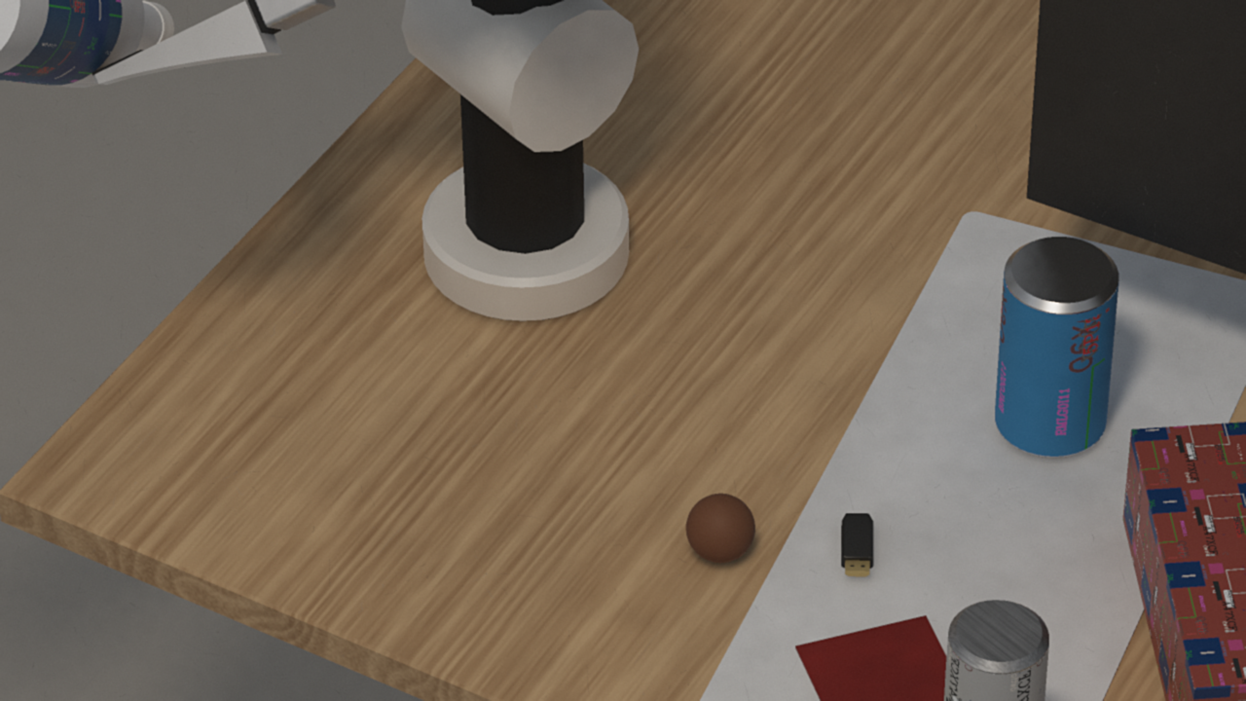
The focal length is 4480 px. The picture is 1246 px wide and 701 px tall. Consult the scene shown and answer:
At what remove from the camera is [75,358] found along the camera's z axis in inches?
152.26

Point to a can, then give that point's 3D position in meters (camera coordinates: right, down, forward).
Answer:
(1055,346), at (0.248, -0.003, 2.563)

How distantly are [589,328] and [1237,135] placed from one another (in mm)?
433

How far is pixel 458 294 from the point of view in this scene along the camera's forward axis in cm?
272.4

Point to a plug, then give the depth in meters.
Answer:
(857, 544), 2.564 meters

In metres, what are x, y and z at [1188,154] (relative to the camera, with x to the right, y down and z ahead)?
(0.320, -0.111, 2.539)

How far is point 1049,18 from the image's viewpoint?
2.529 m

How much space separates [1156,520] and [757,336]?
329 mm

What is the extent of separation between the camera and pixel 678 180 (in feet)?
9.253

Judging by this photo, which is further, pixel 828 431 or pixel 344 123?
pixel 344 123

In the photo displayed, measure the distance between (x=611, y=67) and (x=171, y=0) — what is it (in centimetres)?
166.1

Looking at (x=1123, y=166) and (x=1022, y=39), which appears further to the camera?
(x=1022, y=39)

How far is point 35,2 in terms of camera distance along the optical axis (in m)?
2.265

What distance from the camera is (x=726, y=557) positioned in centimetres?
255.2

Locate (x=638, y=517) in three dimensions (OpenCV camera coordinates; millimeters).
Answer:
(9, 97, 2599)

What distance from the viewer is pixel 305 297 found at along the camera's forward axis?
2742 mm

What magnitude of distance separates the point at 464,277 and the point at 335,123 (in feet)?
4.620

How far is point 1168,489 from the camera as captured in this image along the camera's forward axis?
8.215 feet

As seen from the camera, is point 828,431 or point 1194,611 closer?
point 1194,611
